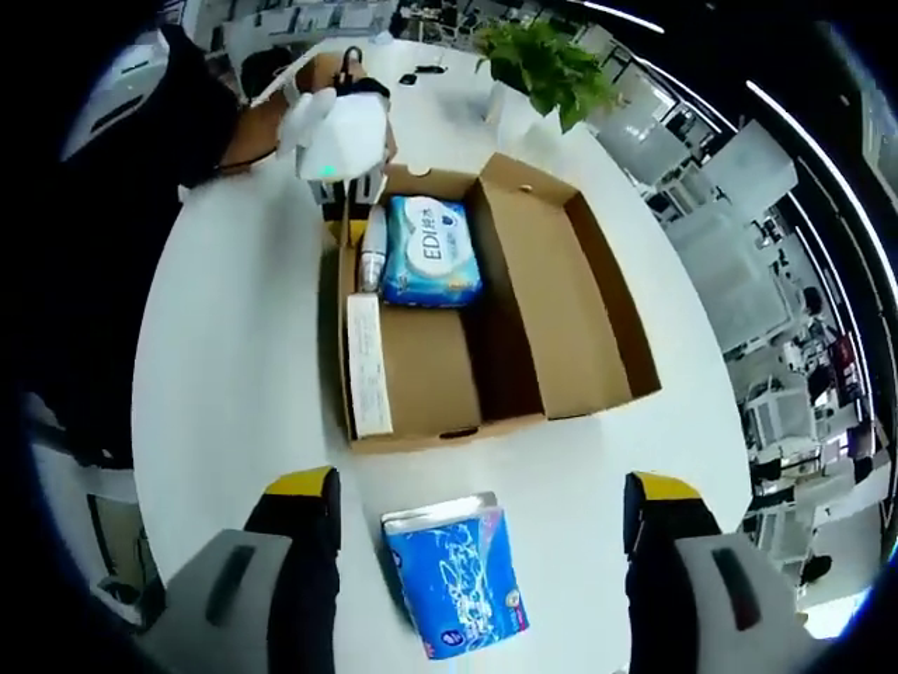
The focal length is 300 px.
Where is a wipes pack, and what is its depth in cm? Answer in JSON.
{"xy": [431, 270], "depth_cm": 28.0}
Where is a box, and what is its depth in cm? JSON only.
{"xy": [550, 344], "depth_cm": 26.7}
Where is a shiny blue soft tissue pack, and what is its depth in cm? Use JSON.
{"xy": [456, 575], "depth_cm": 18.0}
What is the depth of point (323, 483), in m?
0.090
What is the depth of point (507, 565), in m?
0.206
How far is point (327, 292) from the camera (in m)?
0.302
